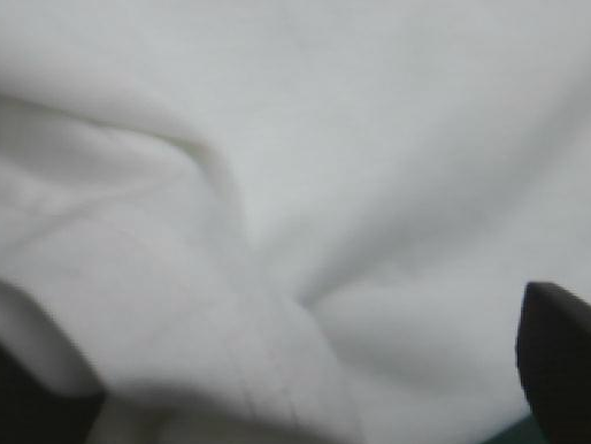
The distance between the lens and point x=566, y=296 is 0.109m.
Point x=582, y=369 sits 0.096m from the camera.
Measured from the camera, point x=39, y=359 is 0.095m away.
